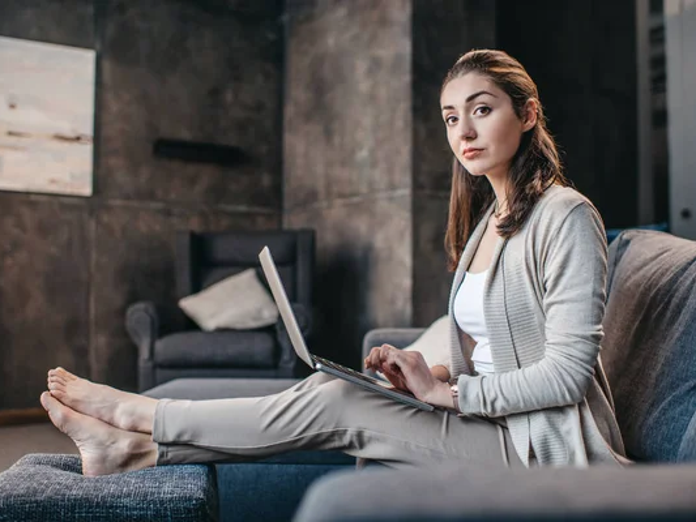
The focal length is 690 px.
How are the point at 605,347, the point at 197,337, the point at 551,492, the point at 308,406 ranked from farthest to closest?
the point at 197,337
the point at 605,347
the point at 308,406
the point at 551,492

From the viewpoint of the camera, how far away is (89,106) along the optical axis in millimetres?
4617

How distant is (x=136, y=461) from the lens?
1.34m

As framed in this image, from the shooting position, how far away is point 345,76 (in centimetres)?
485

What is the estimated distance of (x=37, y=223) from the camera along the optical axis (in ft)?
14.5

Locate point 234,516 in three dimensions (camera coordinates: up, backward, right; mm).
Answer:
(-692, -1866, -308)

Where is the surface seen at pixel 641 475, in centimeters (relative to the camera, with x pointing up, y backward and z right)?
(-15, -47, 20)

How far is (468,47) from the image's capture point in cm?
451

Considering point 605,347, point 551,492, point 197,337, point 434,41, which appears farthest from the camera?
point 434,41

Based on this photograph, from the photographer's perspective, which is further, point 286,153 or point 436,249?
point 286,153

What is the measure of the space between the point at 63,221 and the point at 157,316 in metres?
1.17

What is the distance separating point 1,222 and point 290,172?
2057 millimetres

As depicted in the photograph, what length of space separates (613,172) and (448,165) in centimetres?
181

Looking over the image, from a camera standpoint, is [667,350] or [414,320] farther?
[414,320]

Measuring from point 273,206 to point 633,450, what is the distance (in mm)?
4152

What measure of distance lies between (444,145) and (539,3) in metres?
1.58

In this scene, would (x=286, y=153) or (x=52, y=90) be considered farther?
(x=286, y=153)

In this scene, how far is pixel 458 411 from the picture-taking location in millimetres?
1352

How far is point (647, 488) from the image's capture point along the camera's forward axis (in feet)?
1.45

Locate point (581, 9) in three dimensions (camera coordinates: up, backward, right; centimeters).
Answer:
(195, -537, 182)

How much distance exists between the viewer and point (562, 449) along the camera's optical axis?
1.26 metres

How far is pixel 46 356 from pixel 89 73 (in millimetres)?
1901

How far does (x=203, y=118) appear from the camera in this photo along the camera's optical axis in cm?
506
